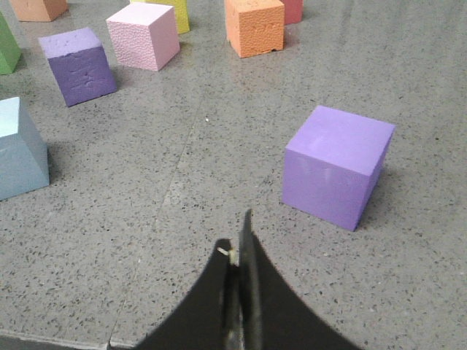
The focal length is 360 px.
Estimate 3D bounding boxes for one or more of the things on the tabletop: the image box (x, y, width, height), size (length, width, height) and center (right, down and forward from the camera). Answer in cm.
1. purple cube: [282, 106, 113, 124]; [6.0, 5.9, 6.0]; [7.8, -0.4, 27.5] cm

